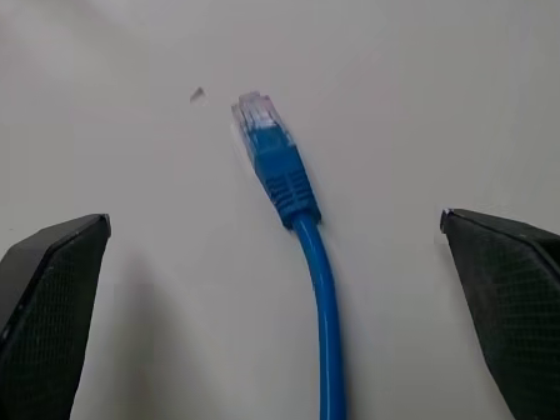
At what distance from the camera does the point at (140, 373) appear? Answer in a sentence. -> From the viewpoint of this photo, the point at (140, 373) is 10.3 cm away.
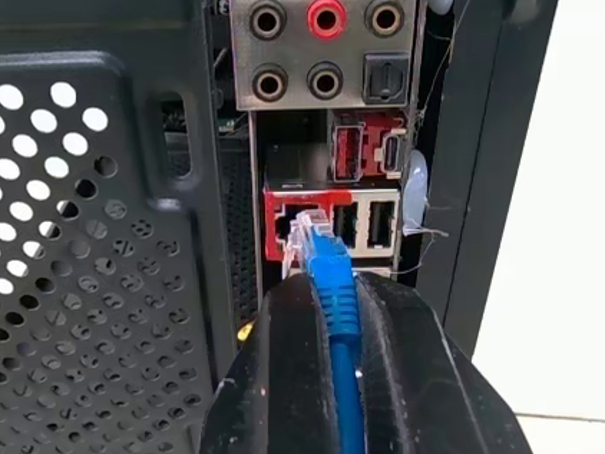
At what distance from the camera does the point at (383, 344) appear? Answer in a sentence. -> From the viewpoint of this photo, the point at (383, 344) is 7.3 cm away.
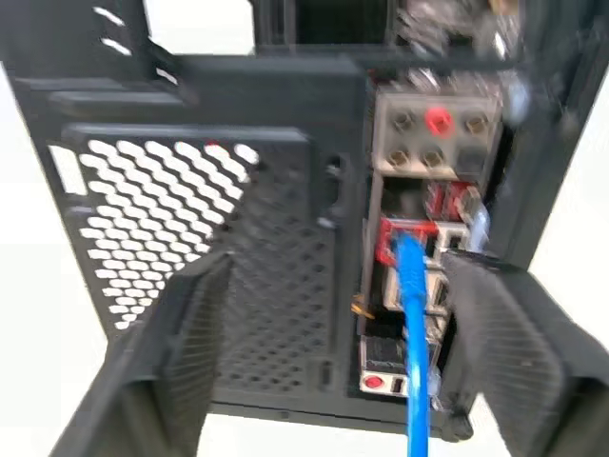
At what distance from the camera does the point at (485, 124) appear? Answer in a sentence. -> From the viewpoint of this photo, the point at (485, 124) is 11.7 cm away.
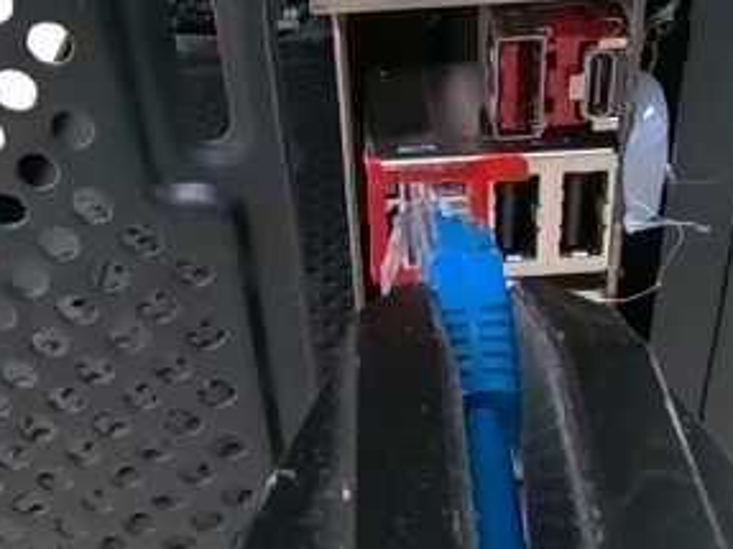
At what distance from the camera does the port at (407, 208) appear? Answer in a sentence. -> From the viewpoint of this photo, the port at (407, 208) is 12.4 cm away.
